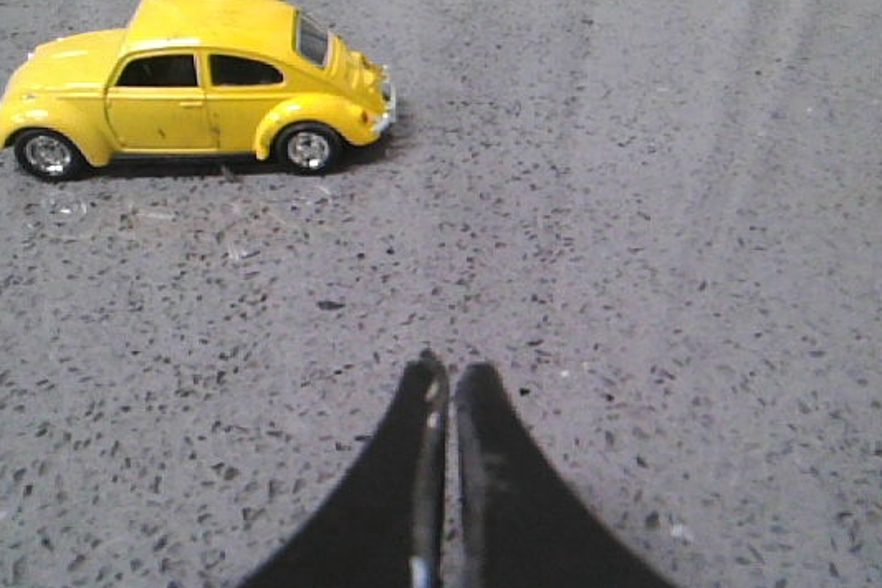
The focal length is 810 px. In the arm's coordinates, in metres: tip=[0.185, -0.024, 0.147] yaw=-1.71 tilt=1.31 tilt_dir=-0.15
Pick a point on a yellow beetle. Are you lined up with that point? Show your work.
Yellow beetle: pixel (215, 70)
Going straight down, the gripper lands at: (454, 568)
Gap right in the picture ≈ -0.059 m
Gap up in the picture ≈ 0.119 m
Picture right, in the arm's axes = (cos(yaw), sin(yaw)) = (cos(-1.71), sin(-1.71)) = (-0.139, -0.990)
Picture up, in the arm's axes = (-sin(yaw), cos(yaw)) = (0.990, -0.139)
Move = gap right × picture right + gap up × picture up = -0.059 × (-0.139, -0.990) + 0.119 × (0.990, -0.139) = (0.126, 0.042) m
New position = tip + move = (0.185, -0.024) + (0.126, 0.042) = (0.311, 0.018) m
Distance to move = √(0.126² + 0.042²) = 0.133 m
Lined up (within 0.02 m)? 0.133 ≥ 0.02, so no
